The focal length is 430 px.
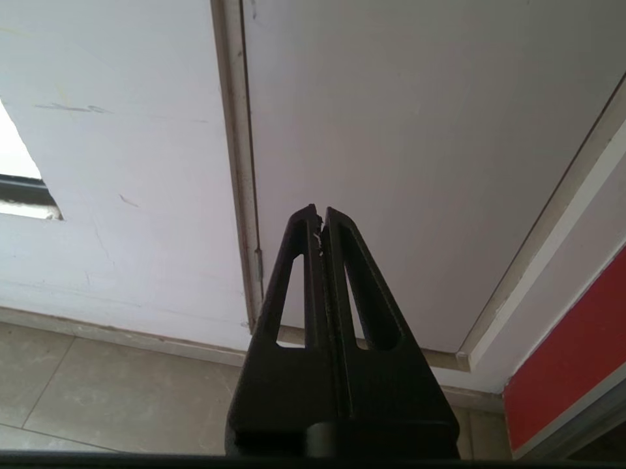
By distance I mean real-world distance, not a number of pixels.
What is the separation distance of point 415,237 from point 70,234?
0.741 metres

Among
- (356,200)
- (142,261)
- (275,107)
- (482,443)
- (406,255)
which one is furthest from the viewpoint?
(482,443)

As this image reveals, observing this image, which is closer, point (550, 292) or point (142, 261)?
point (550, 292)

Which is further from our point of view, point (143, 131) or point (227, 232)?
point (227, 232)

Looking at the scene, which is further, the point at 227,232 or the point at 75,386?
the point at 75,386

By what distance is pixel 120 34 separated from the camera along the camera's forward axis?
573 millimetres

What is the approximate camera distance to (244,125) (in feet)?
2.254

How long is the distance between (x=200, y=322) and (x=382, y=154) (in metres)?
0.681

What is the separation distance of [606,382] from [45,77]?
3.303 feet

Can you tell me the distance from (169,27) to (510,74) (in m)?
0.457

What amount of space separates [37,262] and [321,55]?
882 millimetres

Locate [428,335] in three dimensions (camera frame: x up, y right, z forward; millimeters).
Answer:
(-243, 278, 1038)

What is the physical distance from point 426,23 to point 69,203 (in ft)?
2.416

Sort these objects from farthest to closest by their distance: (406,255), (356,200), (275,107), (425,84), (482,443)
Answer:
(482,443), (406,255), (356,200), (275,107), (425,84)

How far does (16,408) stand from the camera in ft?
3.598

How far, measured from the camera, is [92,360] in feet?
3.942

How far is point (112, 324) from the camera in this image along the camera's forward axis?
1.184m

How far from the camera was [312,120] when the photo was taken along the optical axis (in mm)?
665

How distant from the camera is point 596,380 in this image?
0.723 m

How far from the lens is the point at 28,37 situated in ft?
1.947

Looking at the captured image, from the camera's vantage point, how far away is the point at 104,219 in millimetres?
858

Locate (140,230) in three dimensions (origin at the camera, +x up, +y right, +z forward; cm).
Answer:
(0.7, -36.2, 86.8)

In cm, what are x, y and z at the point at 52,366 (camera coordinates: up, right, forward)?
(-38.8, -76.3, 118.2)
